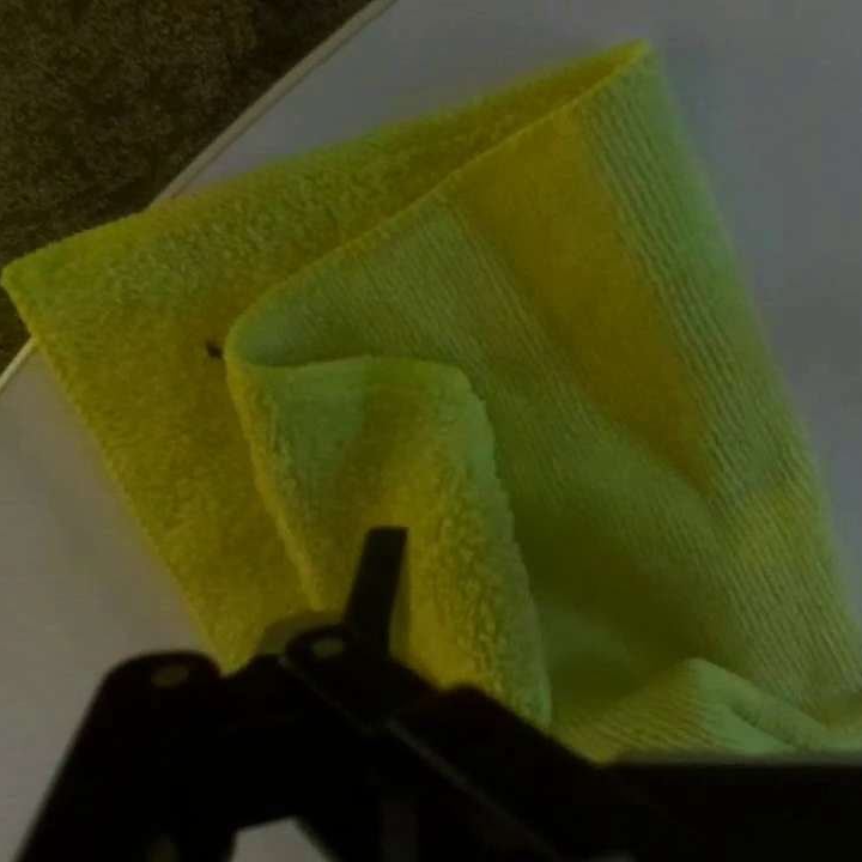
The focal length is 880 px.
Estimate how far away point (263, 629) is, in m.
0.24
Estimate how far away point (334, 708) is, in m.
0.10
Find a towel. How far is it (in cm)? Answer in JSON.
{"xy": [620, 360], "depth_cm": 18.9}
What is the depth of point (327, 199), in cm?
18.7
